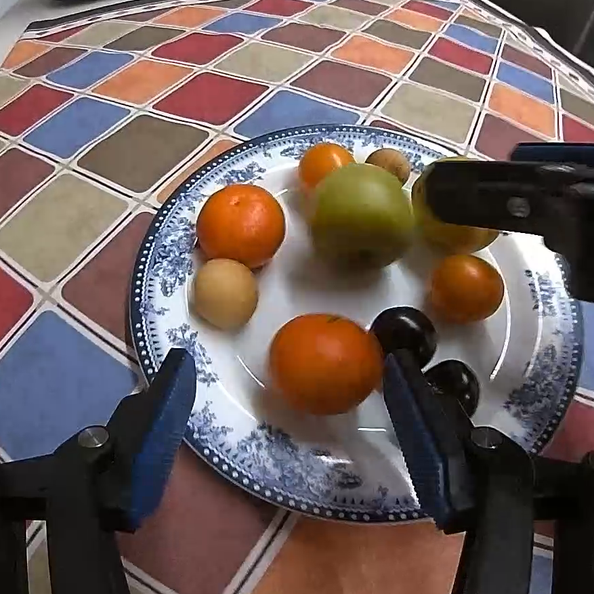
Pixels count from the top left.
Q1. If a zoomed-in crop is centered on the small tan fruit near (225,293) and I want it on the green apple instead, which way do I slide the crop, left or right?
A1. right

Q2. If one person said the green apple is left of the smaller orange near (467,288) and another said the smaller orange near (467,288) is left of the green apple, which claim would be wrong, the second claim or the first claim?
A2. the second claim

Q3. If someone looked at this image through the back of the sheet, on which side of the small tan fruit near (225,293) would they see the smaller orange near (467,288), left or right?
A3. left

